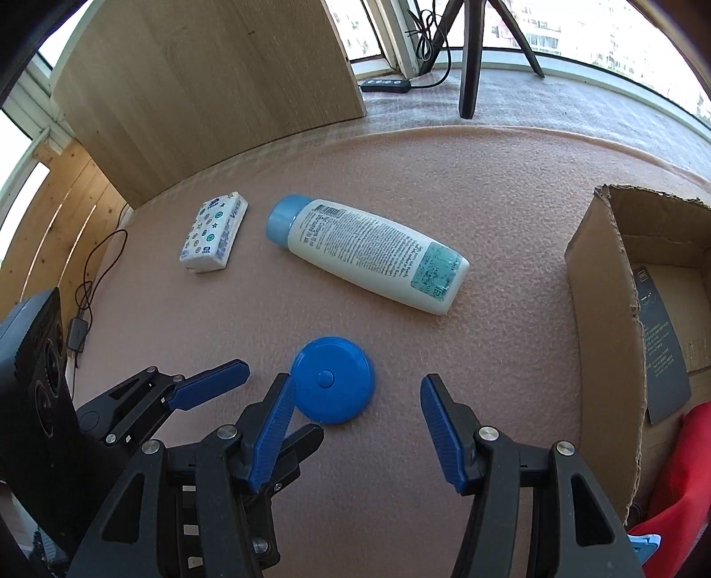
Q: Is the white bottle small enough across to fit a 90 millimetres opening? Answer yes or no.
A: yes
